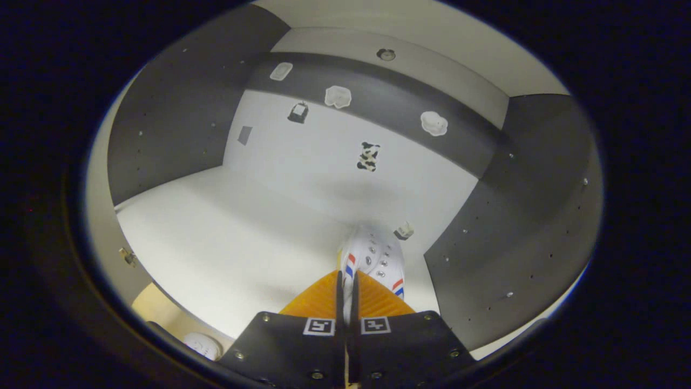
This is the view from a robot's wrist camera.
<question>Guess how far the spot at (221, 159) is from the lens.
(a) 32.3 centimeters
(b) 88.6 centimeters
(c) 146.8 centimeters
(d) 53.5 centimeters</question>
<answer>a</answer>
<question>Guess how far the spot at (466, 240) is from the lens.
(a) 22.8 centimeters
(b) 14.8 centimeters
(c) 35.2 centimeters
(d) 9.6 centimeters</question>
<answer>a</answer>
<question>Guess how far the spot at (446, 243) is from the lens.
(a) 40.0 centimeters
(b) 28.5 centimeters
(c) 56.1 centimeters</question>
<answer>b</answer>
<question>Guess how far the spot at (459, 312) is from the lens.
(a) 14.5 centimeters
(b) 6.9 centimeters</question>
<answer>a</answer>
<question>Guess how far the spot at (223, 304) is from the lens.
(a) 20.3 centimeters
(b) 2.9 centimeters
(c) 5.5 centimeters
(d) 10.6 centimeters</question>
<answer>d</answer>
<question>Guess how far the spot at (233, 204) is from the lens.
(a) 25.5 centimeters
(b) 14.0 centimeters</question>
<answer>a</answer>
